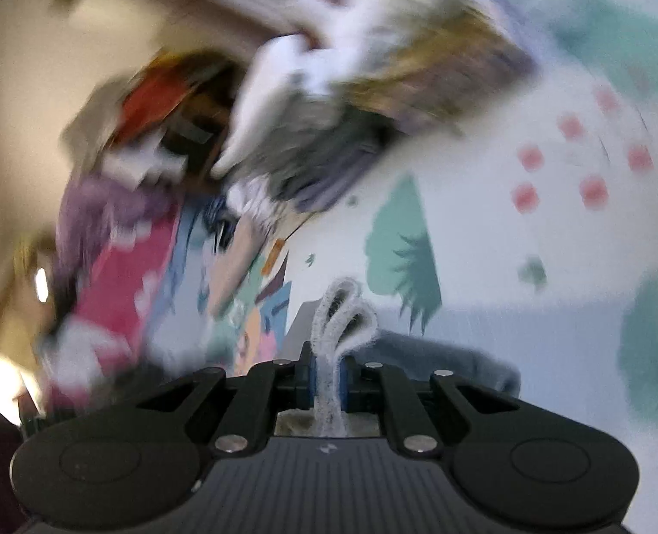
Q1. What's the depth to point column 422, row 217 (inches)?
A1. About 13.0 inches.

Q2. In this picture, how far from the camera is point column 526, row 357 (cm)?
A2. Maybe 17.6 centimetres.

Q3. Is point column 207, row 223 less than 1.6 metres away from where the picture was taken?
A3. yes

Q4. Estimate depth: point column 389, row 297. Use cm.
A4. About 31.8 centimetres from the camera.

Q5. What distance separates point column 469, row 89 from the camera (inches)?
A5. It's 12.0 inches away.

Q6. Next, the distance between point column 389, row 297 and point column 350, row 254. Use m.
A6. approx 0.114 metres

